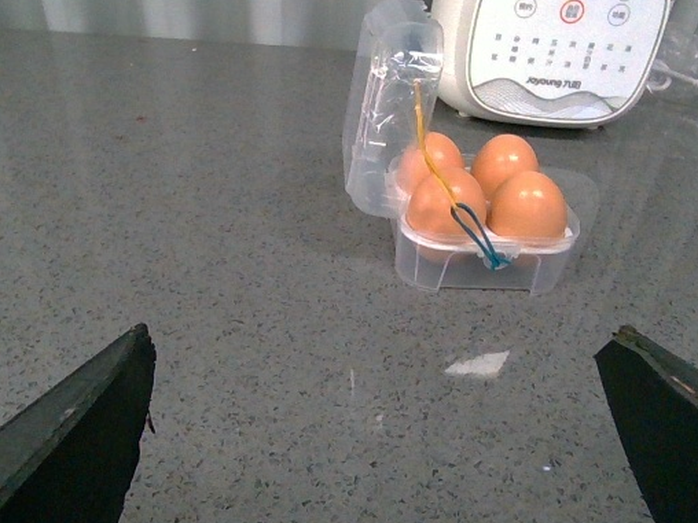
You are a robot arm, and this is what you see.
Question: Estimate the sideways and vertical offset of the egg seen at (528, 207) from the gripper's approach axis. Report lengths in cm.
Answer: 9.6 to the right, then 6.3 down

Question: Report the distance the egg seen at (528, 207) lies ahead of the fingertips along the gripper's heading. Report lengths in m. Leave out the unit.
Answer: 0.176

